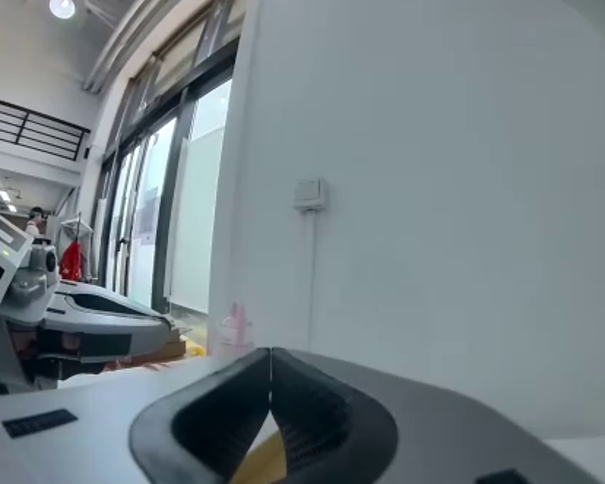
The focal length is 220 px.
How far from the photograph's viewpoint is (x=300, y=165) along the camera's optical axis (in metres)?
0.64

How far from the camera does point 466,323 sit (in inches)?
15.75

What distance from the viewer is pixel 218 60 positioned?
1310 mm

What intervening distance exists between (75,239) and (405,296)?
323.1 cm

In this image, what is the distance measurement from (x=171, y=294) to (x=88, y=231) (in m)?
1.89

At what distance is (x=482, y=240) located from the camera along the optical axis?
1.340 feet

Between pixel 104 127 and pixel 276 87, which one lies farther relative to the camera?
pixel 104 127

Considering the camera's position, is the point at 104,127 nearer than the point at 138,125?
No

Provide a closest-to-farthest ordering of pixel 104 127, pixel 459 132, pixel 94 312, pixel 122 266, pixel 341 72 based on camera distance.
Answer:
pixel 94 312 < pixel 459 132 < pixel 341 72 < pixel 122 266 < pixel 104 127

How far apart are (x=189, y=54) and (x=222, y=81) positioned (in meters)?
1.57

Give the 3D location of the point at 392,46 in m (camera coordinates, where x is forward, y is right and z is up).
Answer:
(0.532, 0.294, 0.600)

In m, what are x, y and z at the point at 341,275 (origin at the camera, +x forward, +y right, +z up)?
(0.544, 0.096, -0.083)

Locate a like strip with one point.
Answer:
[247,477]

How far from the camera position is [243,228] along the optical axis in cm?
70.4

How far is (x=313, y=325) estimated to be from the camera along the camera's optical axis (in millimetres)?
557

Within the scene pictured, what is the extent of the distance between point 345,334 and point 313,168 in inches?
17.66

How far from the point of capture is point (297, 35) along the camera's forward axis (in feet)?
2.33

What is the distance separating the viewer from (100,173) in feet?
8.88
